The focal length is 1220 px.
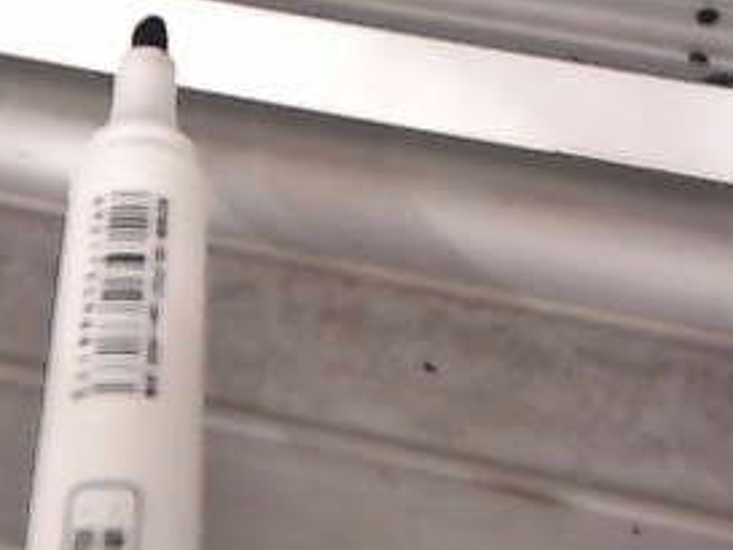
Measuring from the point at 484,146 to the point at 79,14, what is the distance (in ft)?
0.169

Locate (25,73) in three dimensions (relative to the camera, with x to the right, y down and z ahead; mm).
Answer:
(-42, -25, 149)

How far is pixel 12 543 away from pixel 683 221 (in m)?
0.086

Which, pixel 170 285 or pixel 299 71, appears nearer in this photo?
pixel 170 285

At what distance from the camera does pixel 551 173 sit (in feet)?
0.496

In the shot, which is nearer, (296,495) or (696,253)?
(296,495)

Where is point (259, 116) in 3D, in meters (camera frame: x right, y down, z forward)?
(-0.013, -0.020, 0.150)

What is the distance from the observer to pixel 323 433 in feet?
0.437

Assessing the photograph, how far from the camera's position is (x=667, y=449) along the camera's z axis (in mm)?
137

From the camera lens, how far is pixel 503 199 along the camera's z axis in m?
0.150

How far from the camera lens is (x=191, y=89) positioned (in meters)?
0.151

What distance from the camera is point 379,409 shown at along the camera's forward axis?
0.136 metres

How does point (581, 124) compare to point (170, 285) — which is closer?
point (170, 285)

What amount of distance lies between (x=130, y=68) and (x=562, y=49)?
48mm

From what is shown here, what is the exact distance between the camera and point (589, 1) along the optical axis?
0.441 feet

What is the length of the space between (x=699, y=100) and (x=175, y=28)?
2.37 inches

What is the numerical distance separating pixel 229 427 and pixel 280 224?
0.092 feet

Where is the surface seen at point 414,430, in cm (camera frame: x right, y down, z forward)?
(0.5, 1.7, 13.5)

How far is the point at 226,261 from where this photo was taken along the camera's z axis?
0.146 m

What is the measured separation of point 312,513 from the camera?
127mm
